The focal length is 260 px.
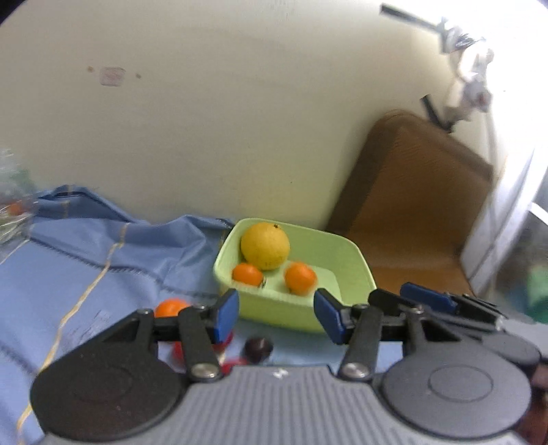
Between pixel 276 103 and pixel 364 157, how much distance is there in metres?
0.138

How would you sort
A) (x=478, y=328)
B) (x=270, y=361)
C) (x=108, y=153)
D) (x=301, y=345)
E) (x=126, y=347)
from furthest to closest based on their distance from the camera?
(x=108, y=153) > (x=301, y=345) > (x=270, y=361) > (x=478, y=328) > (x=126, y=347)

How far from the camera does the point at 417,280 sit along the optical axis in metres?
0.398

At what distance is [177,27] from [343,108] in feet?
0.787

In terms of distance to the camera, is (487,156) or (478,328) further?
(487,156)

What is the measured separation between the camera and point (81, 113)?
9.09 inches

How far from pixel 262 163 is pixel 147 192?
0.165 metres

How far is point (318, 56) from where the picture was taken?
260mm

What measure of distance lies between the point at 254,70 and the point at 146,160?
0.590 ft

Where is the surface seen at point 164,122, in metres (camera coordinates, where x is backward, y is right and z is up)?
(-0.272, -0.145, 0.141)

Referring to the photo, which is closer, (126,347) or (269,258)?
(126,347)

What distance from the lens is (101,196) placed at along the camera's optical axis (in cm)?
30.1

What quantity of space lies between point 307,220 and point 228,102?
0.207m

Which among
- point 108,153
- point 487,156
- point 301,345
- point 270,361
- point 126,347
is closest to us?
point 126,347

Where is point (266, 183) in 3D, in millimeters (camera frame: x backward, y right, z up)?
(-345, -18, 71)

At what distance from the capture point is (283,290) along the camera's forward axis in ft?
1.015

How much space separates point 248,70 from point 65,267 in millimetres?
321

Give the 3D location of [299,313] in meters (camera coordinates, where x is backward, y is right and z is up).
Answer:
(-0.231, 0.018, -0.073)

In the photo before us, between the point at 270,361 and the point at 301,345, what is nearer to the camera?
the point at 270,361

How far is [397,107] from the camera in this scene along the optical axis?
0.309m

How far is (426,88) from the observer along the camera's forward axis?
29.6cm

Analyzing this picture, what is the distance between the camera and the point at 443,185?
0.366m

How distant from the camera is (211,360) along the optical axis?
6.6cm
